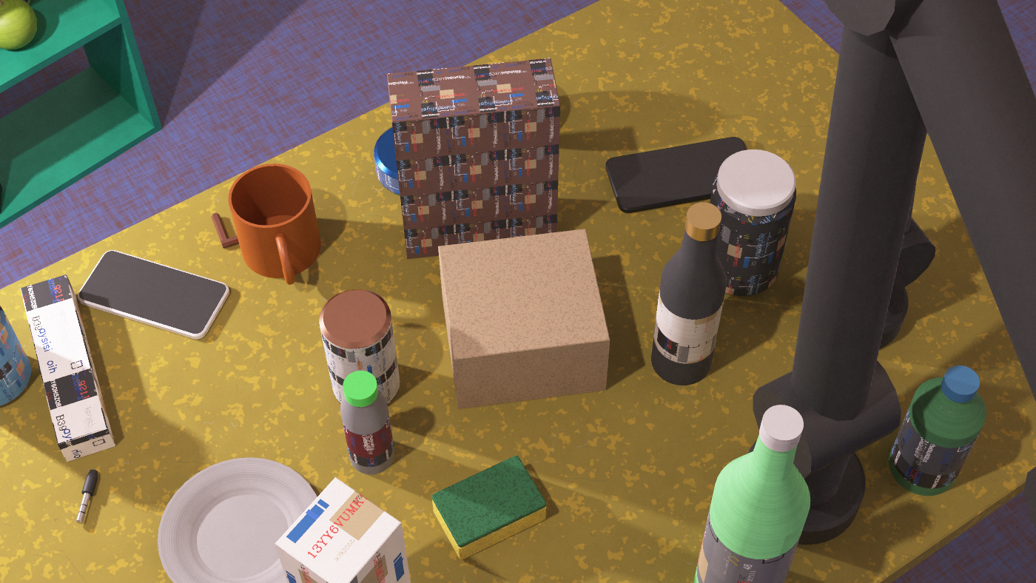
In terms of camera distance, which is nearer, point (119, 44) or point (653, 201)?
point (653, 201)

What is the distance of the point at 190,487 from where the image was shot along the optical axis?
136.1 centimetres

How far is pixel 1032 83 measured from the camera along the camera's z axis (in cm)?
256.5

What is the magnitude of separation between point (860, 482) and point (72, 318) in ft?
2.54

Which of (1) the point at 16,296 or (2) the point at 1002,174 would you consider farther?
(1) the point at 16,296

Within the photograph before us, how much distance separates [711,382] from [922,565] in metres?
0.76

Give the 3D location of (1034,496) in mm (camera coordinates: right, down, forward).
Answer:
(317, 125, 897)

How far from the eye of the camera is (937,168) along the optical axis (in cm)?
160.0

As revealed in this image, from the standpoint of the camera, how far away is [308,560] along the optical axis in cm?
111.1

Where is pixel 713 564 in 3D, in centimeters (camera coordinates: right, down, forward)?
(16.3, 22.7, 121.6)

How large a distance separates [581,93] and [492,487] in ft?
1.74

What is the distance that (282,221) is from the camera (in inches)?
61.26

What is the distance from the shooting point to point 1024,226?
85.3 centimetres

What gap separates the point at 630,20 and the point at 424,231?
420 mm

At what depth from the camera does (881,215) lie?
1019 millimetres

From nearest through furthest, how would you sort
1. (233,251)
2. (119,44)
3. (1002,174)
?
1. (1002,174)
2. (233,251)
3. (119,44)

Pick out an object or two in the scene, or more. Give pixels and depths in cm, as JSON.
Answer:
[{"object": "bottle", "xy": [757, 508], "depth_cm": 112.6}]

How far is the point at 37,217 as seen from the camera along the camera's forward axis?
2.40m
